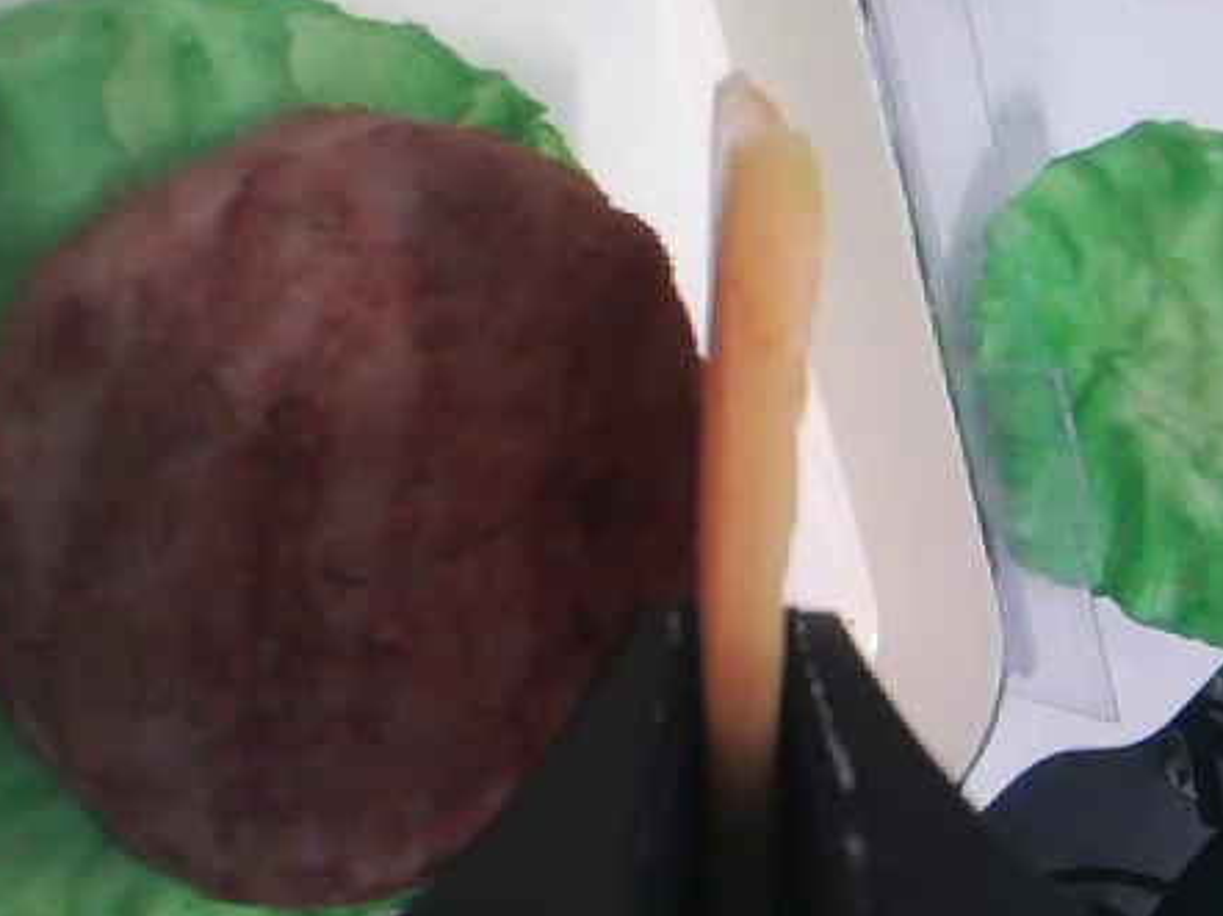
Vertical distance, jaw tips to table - 0.094 m.
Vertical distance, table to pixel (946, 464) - 0.022 m.
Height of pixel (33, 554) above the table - 0.043 m.
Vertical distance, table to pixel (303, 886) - 0.043 m.
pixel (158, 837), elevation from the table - 0.041 m.
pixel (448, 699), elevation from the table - 0.043 m.
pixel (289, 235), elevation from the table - 0.048 m.
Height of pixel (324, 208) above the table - 0.048 m.
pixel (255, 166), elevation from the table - 0.046 m.
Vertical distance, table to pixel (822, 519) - 0.000 m.
